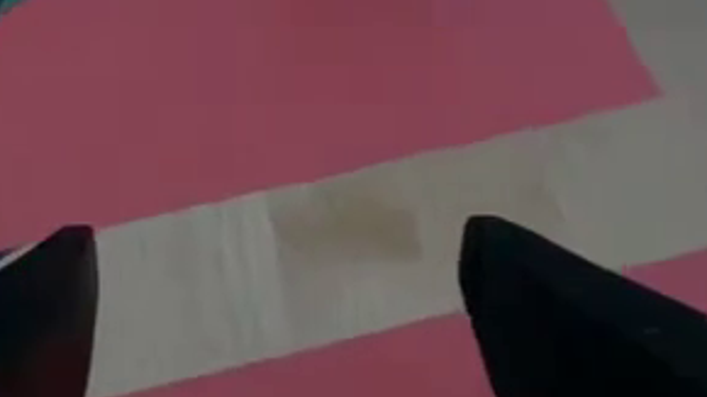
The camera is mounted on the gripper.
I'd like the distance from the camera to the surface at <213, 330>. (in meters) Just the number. 0.239
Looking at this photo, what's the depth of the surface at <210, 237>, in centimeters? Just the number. 25.1
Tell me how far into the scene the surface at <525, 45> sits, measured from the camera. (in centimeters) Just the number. 28.2
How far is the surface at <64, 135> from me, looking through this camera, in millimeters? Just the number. 263
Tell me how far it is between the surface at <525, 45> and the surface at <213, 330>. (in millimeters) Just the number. 143
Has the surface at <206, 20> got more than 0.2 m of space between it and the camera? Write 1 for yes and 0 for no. 1
